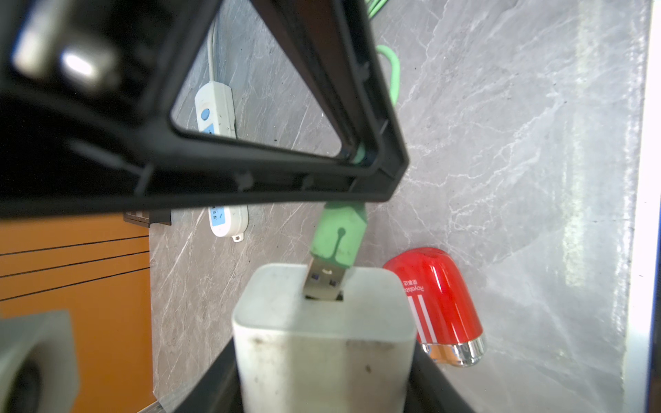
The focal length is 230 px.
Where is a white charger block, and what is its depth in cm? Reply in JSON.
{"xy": [322, 321], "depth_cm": 6.6}
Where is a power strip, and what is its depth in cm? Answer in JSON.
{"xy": [229, 221], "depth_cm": 28.7}
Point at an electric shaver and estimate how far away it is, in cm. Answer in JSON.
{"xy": [434, 304], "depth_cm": 14.6}
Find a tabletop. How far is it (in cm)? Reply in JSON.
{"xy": [518, 143], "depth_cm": 14.5}
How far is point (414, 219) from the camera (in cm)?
18.3
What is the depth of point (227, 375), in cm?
7.0
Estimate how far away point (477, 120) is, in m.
0.157
